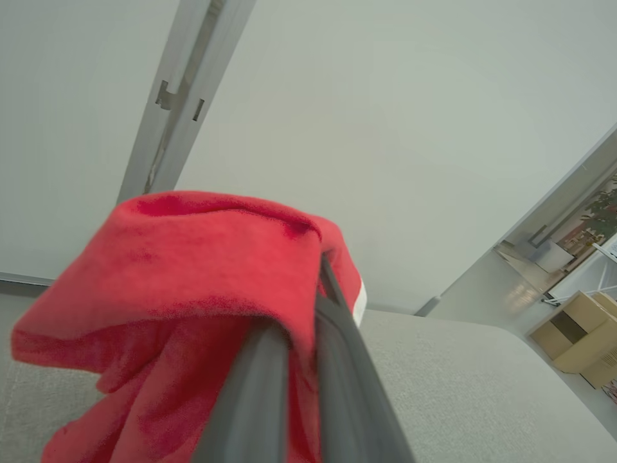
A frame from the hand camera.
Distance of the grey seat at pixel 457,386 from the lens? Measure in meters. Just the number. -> 0.485
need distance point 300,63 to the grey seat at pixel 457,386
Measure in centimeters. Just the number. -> 54.8
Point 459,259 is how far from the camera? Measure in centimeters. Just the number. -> 102.0
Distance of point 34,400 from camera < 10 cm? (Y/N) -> N.
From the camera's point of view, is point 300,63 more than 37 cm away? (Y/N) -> Y.
